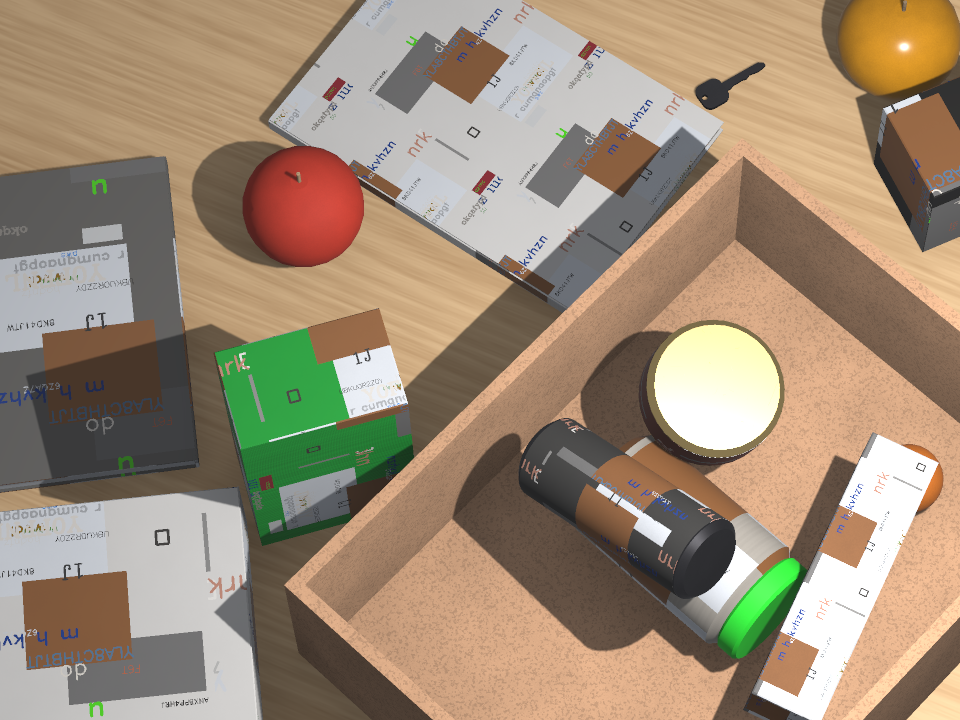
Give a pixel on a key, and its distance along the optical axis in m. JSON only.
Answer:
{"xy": [720, 89], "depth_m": 2.322}

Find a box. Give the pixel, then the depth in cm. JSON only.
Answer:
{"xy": [842, 583], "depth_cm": 208.3}

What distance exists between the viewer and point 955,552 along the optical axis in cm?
218.7

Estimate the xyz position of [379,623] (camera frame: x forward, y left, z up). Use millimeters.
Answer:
(2177, 62, -162)

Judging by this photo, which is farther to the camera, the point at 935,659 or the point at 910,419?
the point at 910,419

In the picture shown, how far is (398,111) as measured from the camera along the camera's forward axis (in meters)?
2.312

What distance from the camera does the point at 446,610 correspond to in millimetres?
2179

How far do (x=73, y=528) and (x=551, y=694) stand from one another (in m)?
0.307

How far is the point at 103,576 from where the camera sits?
213.2 cm

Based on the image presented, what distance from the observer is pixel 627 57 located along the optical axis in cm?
233.7

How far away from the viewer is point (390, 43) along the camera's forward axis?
2333 mm

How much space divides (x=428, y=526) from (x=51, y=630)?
240mm

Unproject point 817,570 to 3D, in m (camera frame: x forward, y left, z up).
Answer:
(2.085, -0.199, -0.124)

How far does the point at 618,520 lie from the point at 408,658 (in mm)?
186

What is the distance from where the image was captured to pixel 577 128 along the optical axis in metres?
2.304

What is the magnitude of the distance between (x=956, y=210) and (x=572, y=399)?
0.887 ft

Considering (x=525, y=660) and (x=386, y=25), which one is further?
(x=386, y=25)

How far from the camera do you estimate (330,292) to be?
7.455ft
